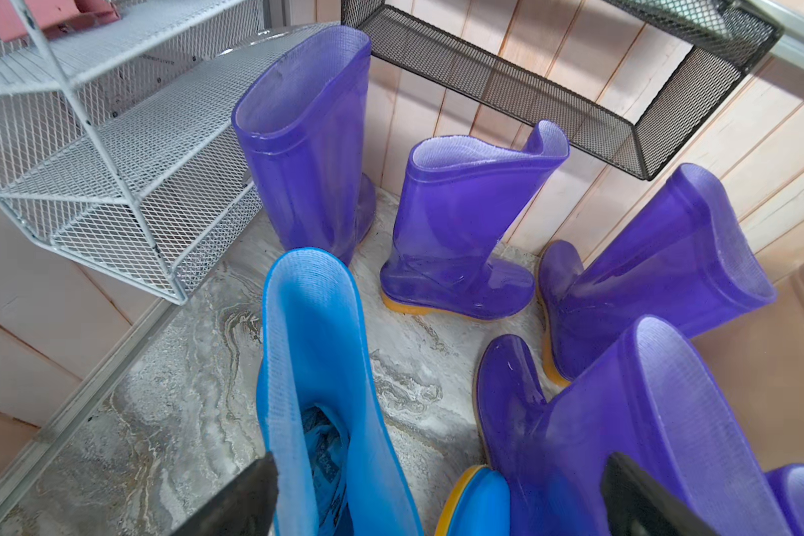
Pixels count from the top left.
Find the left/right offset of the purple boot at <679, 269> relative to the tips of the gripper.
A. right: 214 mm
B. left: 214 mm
A. right: 214 mm

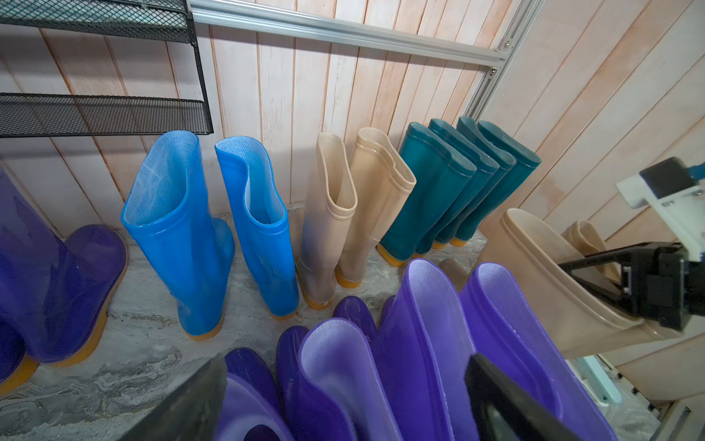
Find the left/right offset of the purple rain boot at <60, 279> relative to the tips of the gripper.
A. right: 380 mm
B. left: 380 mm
B. left: 380 mm

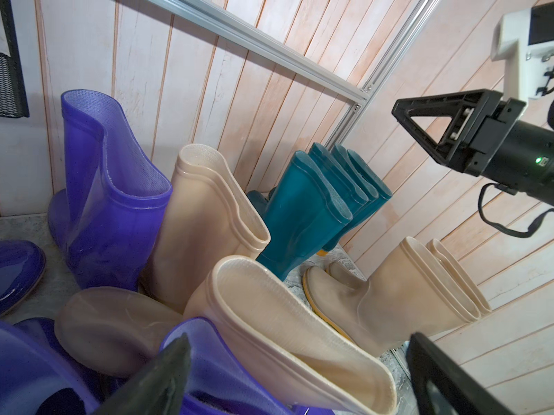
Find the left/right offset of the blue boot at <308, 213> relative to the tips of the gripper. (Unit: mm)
Right: 18 mm.

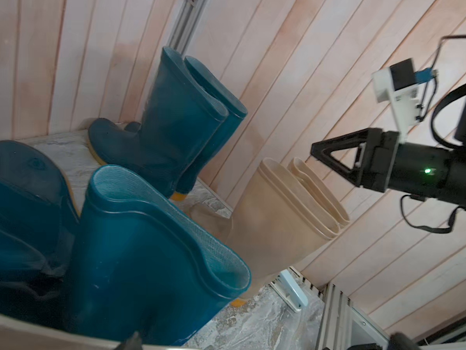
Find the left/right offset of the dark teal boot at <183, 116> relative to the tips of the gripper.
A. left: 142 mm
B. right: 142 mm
A. left: 142 mm

